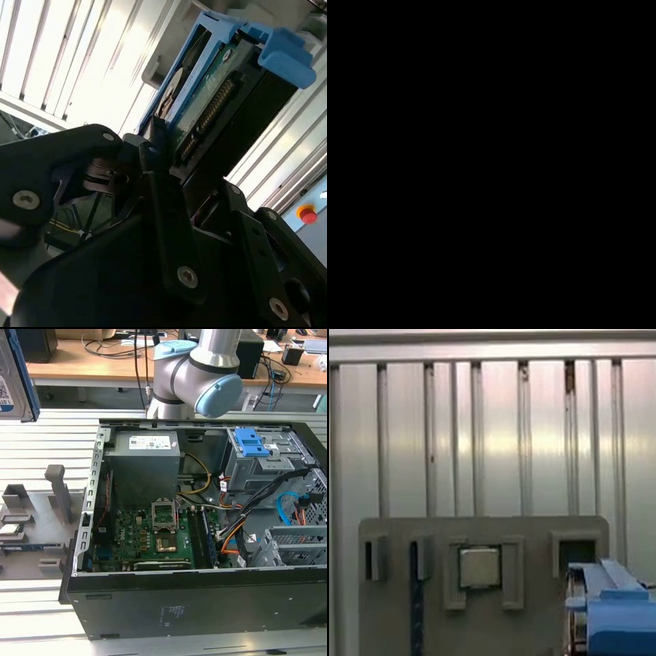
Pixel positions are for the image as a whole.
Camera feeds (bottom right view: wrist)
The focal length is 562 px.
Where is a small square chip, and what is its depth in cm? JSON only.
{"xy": [480, 569], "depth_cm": 45.8}
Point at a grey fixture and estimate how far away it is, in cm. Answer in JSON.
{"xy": [483, 630], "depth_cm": 46.4}
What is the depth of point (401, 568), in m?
0.46
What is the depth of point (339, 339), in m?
0.47
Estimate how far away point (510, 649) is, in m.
0.47
